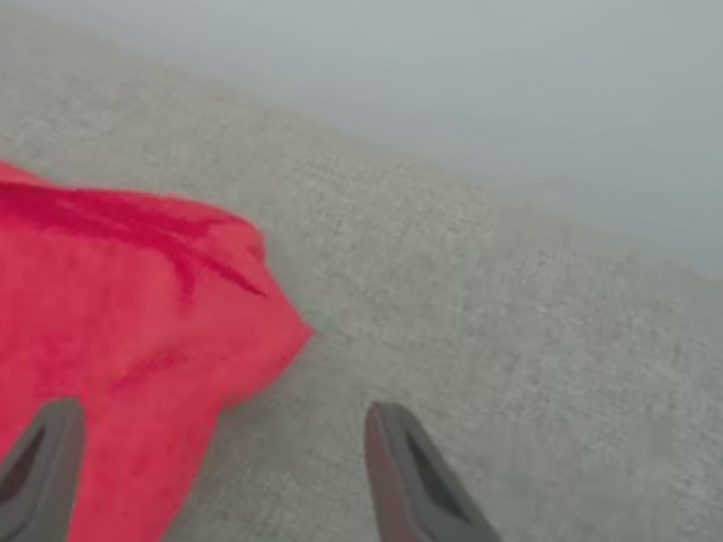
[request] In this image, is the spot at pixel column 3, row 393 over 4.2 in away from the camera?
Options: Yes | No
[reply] Yes
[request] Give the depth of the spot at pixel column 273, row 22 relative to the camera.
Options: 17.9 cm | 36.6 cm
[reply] 36.6 cm
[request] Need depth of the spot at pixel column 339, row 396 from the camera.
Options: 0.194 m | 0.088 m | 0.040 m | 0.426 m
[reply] 0.194 m
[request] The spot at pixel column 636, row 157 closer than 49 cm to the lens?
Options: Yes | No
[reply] Yes
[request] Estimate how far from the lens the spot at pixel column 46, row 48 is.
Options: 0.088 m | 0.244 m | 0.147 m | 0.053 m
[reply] 0.244 m
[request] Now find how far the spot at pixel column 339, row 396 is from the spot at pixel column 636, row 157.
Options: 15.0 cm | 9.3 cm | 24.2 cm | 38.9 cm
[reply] 24.2 cm
